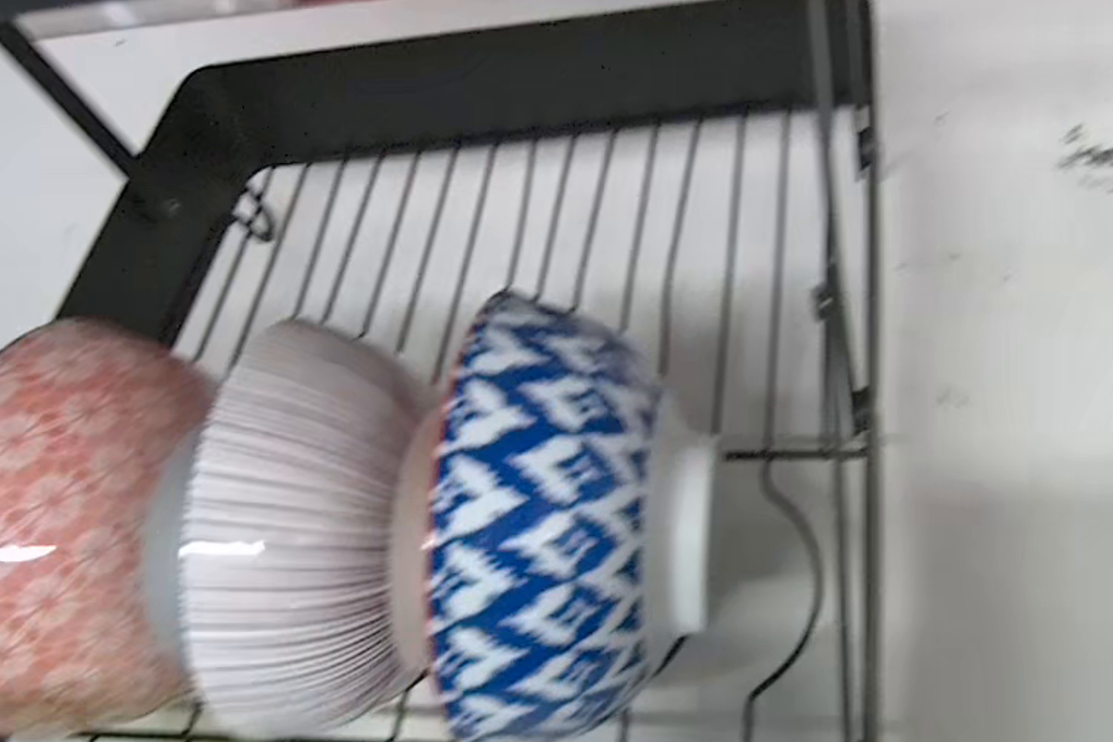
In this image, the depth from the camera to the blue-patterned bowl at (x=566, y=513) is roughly 217 millimeters.
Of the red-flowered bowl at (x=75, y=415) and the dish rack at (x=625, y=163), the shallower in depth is the red-flowered bowl.
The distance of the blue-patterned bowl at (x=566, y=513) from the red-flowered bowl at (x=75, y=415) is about 142 millimeters.
